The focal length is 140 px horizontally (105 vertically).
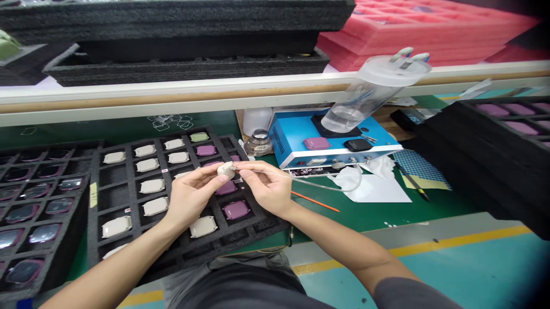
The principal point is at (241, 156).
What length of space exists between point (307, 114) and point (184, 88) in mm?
304

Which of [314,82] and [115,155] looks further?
[115,155]

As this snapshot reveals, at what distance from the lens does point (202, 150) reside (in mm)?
370

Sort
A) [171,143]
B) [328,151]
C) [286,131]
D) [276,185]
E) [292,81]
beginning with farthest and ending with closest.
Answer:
[171,143], [286,131], [328,151], [292,81], [276,185]

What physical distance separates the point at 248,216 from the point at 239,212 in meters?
0.029

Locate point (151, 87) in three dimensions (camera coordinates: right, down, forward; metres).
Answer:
(-0.139, -0.142, 0.214)

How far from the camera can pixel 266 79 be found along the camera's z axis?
0.778ft

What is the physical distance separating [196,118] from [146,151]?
27.7cm

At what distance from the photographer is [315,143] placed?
0.289 meters

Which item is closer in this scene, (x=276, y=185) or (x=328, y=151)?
(x=276, y=185)

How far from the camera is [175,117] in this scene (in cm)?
54.9

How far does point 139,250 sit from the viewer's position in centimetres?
19.5

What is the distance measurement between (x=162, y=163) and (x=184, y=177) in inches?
6.25

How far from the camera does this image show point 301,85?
245mm

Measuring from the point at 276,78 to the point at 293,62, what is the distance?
0.118ft

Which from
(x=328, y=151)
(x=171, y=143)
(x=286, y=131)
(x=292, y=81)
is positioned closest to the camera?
(x=292, y=81)

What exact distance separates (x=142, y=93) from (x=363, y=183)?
56.8 centimetres

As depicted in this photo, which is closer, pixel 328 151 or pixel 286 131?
pixel 328 151

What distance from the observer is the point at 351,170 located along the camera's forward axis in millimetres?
381

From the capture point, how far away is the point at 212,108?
0.269 meters

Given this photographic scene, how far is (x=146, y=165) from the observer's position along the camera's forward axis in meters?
0.340

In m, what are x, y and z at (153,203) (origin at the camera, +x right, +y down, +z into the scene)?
(-0.185, 0.130, 0.290)

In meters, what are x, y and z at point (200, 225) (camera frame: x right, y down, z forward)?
(-0.078, 0.175, 0.265)
